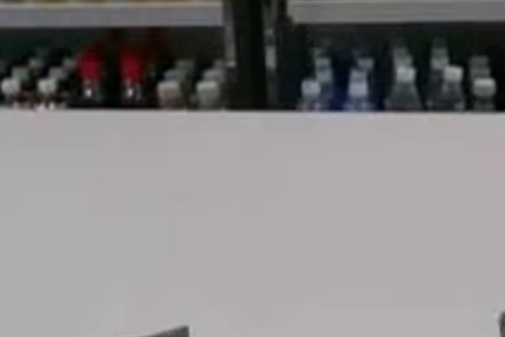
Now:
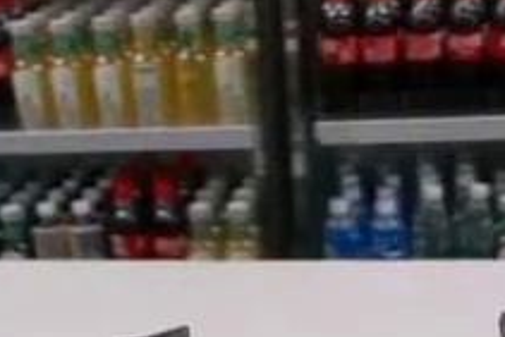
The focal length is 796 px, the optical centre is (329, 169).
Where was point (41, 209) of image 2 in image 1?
[5, 86]
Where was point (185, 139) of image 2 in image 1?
[153, 15]
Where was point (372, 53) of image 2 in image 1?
out of view
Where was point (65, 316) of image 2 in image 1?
[28, 165]
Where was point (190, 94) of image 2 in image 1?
out of view
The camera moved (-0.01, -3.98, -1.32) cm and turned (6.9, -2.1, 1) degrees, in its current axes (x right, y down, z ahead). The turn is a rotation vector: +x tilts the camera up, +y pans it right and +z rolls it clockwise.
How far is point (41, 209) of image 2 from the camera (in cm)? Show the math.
In image 1: (5, 86)
Lens distortion: small
With the camera's turn undone = (5, 86) rotated by (-6.9, 2.1, -1) degrees = (39, 188)
Shift in y = 188 - 209 = -21 px
Pixels from centre = 188 - 169 = 19 px
Depth = (focal length · move down - pixels from centre · move ahead) / shift = (796 · (-3.98) - 19 · (-1.32)) / (-21) = (-3168.08 - (-25.08)) / (-21) = -3143 / (-21) = 149.7 cm
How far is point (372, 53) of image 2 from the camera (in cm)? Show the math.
In image 1: out of view, so can't triangulate
Estimated depth ≈ 135.0 cm
